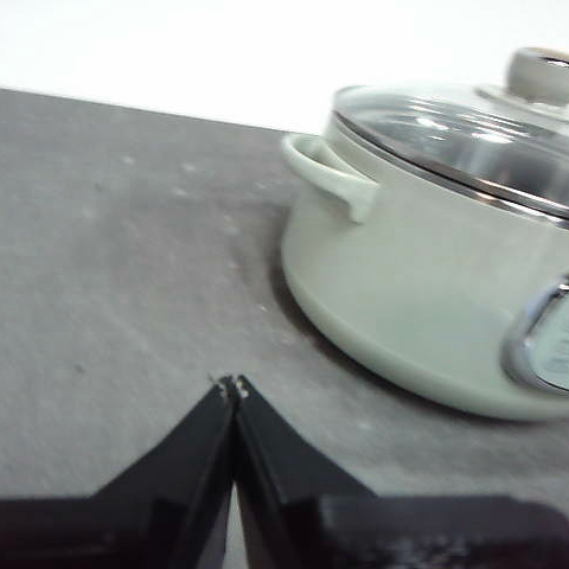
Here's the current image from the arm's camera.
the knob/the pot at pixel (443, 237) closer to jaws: The pot.
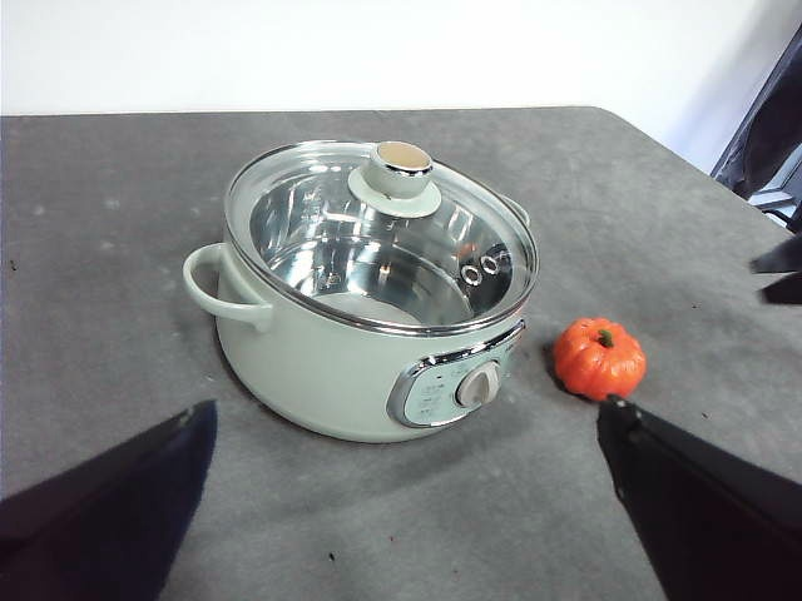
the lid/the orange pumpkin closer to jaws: The lid.
